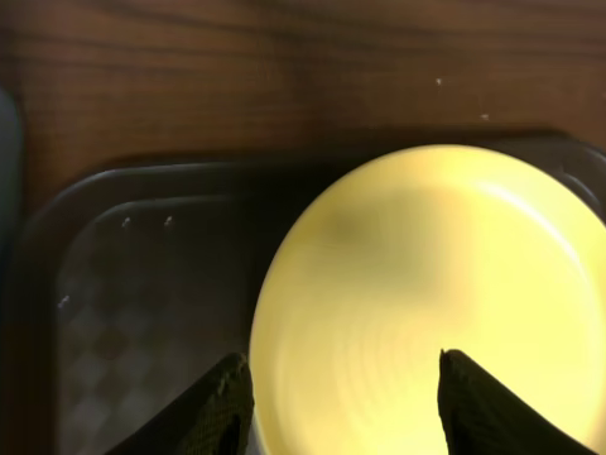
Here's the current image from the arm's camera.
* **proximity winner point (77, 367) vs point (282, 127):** point (77, 367)
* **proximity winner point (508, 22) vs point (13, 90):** point (13, 90)
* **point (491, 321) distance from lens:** 19.1 cm
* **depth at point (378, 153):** 20.4 cm
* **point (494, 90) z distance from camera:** 21.9 cm
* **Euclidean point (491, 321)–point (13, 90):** 24.6 cm
